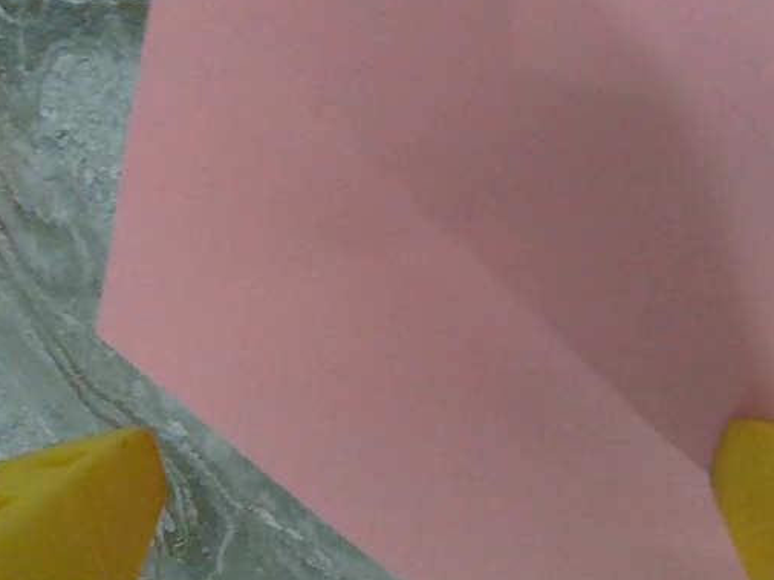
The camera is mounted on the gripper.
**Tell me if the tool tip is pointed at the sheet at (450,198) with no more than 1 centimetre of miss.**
No

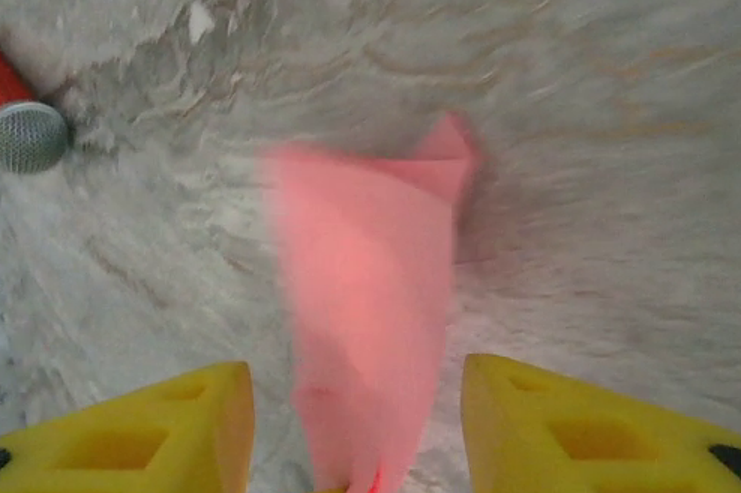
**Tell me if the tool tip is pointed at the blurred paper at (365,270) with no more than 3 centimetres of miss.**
No

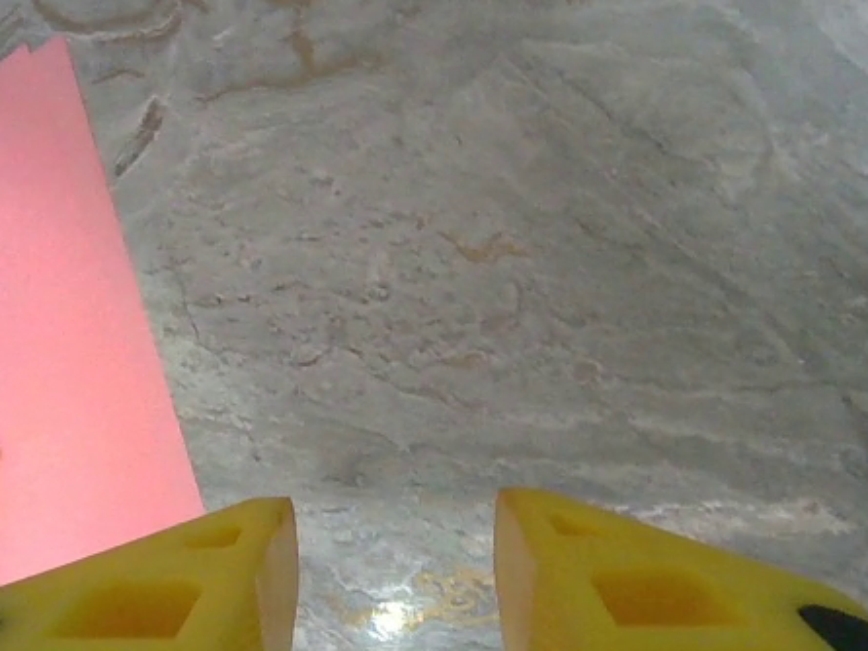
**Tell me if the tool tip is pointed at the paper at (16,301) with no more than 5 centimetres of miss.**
No

